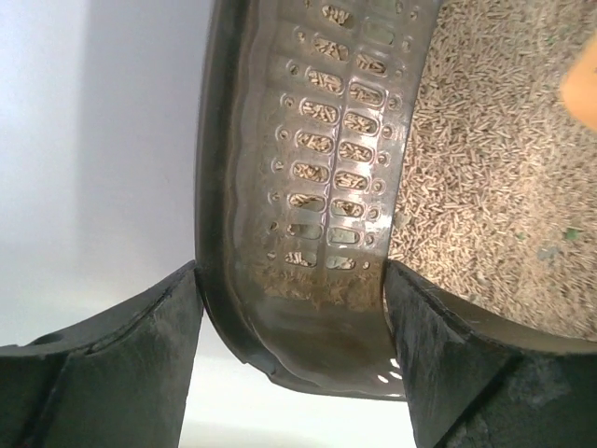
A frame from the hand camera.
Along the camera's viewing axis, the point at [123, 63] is 15.9 centimeters out.
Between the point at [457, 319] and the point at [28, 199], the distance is 17.9 centimeters.
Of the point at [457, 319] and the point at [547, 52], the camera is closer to the point at [457, 319].
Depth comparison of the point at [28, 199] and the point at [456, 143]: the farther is the point at [456, 143].
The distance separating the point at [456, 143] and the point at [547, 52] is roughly 6.9 centimeters.
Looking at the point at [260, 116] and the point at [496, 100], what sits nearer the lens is the point at [260, 116].
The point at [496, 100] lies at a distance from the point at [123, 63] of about 18.4 centimeters.
